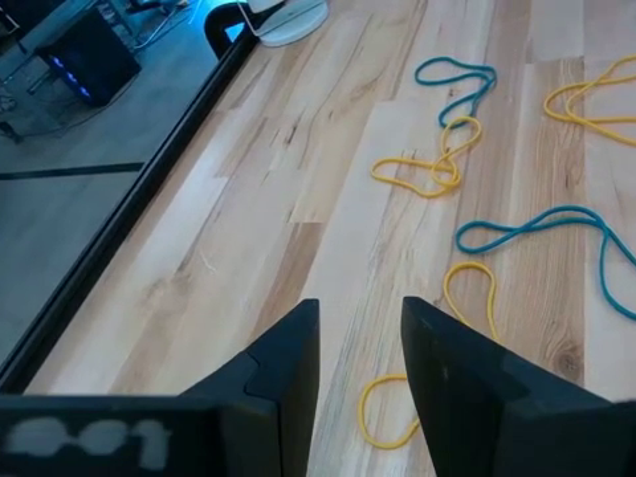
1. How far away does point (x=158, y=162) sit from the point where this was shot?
0.483 m
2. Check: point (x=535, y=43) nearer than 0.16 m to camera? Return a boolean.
false
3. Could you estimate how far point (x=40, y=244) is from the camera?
2.224 m
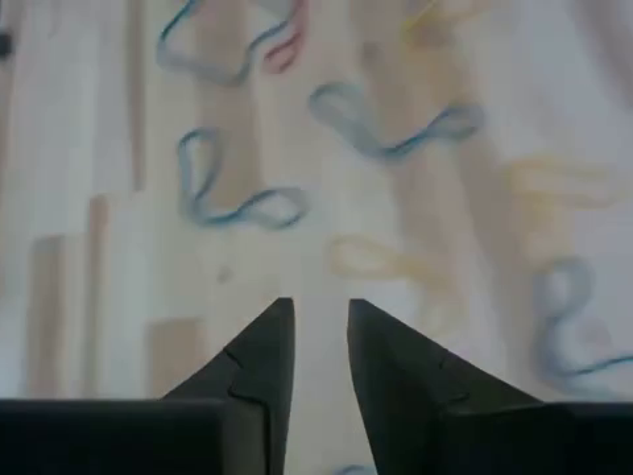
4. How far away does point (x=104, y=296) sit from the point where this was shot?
0.285 m
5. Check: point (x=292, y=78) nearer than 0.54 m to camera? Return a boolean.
true
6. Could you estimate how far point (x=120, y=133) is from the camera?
0.330 m
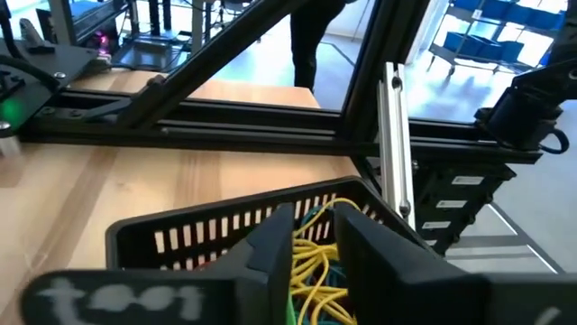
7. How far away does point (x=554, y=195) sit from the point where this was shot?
1.972 m
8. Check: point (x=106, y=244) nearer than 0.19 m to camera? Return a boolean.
true
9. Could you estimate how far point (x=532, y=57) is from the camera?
3.707 m
